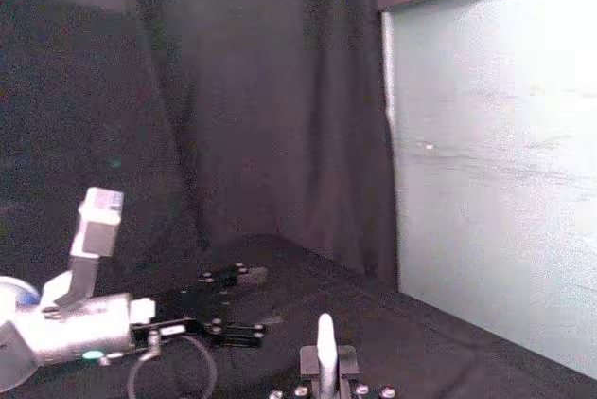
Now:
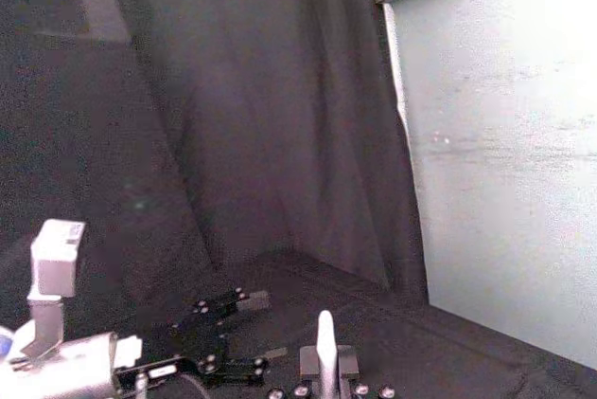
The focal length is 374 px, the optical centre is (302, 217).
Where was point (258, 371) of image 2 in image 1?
[258, 335]
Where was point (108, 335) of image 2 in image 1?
[126, 295]
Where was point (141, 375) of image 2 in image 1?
[154, 332]
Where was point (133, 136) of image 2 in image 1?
[136, 111]
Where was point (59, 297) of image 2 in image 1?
[97, 255]
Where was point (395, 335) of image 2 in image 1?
[372, 316]
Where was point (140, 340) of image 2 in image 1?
[153, 302]
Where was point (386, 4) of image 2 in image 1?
[386, 13]
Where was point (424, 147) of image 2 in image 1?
[408, 150]
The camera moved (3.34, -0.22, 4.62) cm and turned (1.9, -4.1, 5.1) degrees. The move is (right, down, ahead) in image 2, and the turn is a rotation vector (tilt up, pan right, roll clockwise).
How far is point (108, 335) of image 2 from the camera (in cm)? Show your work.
Match in image 1: (126, 295)
Lens distortion: small
With the camera's turn undone = (126, 295) rotated by (-1.9, 4.1, -5.1) degrees = (164, 319)
Shift in x = 164 - 108 = 56 px
Pixels from centre = 164 - 302 = -138 px
Depth = (focal length × move right - pixels from centre × move ahead) / shift = (374 × 3.34 - (-138) × 4.62) / 56 = (1249.16 - (-637.56)) / 56 = 1886.72 / 56 = 33.7 cm
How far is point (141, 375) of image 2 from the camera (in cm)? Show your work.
Match in image 1: (154, 332)
Lens distortion: small
With the camera's turn undone = (154, 332) rotated by (-1.9, 4.1, -5.1) degrees = (194, 354)
Shift in x = 194 - 141 = 53 px
Pixels from centre = 194 - 302 = -108 px
Depth = (focal length × move right - pixels from centre × move ahead) / shift = (374 × 3.34 - (-108) × 4.62) / 53 = (1249.16 - (-498.96)) / 53 = 1748.12 / 53 = 33.0 cm
